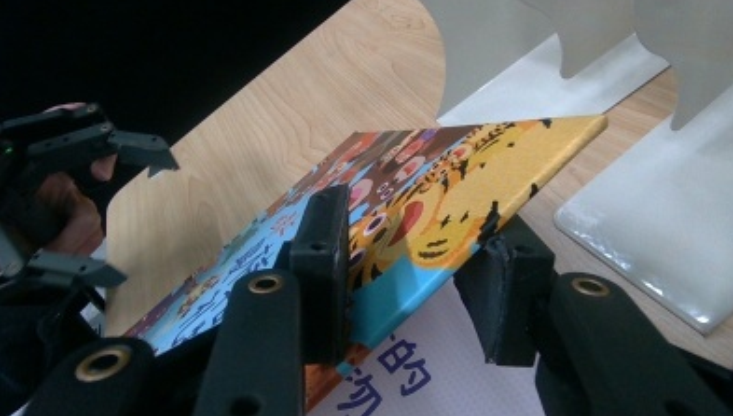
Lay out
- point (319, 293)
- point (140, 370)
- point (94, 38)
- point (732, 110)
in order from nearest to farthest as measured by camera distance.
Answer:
point (140, 370) → point (319, 293) → point (732, 110) → point (94, 38)

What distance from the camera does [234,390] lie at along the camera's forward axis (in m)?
0.048

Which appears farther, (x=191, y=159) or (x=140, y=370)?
(x=191, y=159)

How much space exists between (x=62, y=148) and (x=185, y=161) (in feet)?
0.735

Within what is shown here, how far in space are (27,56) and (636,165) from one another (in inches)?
43.92

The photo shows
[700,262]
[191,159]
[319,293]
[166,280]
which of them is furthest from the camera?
[191,159]

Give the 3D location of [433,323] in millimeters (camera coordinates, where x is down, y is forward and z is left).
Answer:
(60, 211, -35)

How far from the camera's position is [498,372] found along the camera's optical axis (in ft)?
0.605

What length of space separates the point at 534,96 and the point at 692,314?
0.162 meters

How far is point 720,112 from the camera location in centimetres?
21.2

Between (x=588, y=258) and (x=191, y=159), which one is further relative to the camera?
(x=191, y=159)

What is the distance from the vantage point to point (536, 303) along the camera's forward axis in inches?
2.86

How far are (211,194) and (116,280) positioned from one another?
0.192m

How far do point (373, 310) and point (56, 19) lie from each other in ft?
3.501

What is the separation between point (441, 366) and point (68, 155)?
0.253 metres

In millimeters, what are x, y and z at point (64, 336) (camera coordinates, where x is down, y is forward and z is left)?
(109, 339, 255)

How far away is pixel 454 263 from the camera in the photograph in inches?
3.17

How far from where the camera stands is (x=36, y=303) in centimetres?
30.8

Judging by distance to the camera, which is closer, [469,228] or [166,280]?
[469,228]

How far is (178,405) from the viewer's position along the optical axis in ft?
0.198

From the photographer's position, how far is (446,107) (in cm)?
30.4

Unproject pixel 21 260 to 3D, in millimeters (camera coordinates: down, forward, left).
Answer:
(27, 203, 175)

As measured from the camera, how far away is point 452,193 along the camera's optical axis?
0.338 ft
